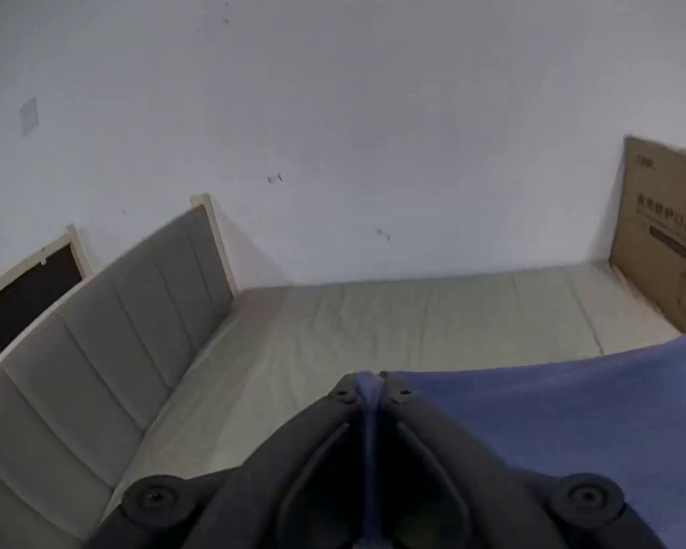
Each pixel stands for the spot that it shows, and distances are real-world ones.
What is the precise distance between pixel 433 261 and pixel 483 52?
70.9 cm

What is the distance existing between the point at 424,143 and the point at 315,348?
66.9 cm

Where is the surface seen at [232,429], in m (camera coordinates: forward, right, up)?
(0.596, -0.247, -0.343)

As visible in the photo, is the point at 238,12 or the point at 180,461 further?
the point at 238,12

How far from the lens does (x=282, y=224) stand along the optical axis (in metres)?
1.018

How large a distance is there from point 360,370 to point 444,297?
37.5 centimetres

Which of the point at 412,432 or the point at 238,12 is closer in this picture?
the point at 412,432

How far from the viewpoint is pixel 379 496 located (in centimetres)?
8.9

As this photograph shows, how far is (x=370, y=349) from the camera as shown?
0.770m

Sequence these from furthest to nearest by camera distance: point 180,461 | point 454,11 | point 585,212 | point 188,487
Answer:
point 585,212, point 454,11, point 180,461, point 188,487

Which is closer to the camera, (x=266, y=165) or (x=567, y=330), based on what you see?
(x=567, y=330)

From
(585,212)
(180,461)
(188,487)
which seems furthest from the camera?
(585,212)

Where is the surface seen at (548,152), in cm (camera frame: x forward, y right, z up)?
(77.8, 66.1, 38.9)

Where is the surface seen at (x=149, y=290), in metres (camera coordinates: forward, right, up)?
(0.677, -0.489, -0.049)

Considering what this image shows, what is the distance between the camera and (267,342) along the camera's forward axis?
854 millimetres

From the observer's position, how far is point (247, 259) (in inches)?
43.43

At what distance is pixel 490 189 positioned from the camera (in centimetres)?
87.1

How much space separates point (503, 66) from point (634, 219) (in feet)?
2.349

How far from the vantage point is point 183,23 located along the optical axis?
68.9 centimetres

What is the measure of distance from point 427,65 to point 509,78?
25.7 cm

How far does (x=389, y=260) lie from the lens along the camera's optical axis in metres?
1.038

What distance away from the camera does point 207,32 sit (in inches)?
27.94

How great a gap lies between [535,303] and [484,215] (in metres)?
0.330
